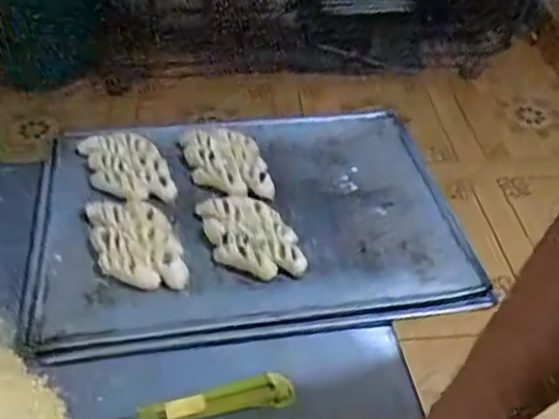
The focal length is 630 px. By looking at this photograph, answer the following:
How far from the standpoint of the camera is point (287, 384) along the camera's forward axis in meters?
0.561

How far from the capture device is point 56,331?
570mm

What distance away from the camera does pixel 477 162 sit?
6.593 ft

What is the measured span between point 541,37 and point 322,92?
823mm

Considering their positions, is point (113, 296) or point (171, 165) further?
point (171, 165)

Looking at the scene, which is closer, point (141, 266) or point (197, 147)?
point (141, 266)

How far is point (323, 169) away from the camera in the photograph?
0.767 metres

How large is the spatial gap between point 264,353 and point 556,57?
2159mm

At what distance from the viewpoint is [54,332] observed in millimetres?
569

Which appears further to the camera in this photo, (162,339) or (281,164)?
(281,164)

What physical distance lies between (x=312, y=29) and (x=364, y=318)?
1.582 metres

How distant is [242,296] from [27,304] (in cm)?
21.1

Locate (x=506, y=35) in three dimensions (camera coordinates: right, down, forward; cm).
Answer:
(81.5, -62.4, 224.8)

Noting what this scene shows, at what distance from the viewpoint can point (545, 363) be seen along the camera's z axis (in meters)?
0.434

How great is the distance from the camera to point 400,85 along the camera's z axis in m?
2.268

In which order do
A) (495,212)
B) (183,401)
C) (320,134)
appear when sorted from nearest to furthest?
1. (183,401)
2. (320,134)
3. (495,212)

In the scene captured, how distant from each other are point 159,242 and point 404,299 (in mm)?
251

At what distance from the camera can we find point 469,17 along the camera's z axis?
2.100 metres

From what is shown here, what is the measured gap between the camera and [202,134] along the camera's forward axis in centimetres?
76.0

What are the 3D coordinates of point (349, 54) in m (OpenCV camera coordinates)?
(0.241, -0.533, 2.150)

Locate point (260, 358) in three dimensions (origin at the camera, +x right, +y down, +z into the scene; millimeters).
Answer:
(-18, 141, 593)

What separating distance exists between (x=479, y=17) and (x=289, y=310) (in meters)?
1.831

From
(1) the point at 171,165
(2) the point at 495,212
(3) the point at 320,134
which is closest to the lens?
(1) the point at 171,165
